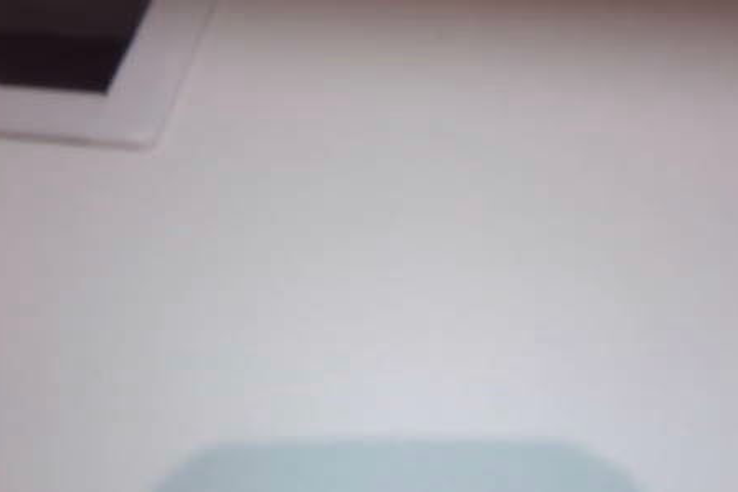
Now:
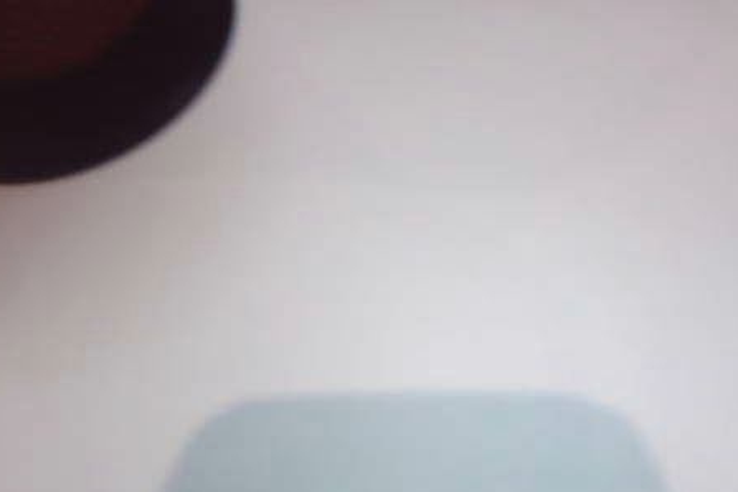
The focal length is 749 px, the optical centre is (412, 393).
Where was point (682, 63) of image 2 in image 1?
out of view
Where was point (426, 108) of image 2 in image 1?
out of view
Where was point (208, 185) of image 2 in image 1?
out of view
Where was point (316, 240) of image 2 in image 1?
out of view
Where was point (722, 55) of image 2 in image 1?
out of view
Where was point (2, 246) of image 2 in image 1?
out of view
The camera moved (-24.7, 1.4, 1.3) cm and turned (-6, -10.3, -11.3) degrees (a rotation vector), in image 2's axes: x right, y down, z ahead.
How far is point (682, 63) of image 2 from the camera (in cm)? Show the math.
Same point in image 1: out of view, so can't triangulate
Depth by eye ≈ 16.0 cm
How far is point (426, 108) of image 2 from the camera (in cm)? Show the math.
Same point in image 1: out of view, so can't triangulate
Depth by eye ≈ 16.3 cm
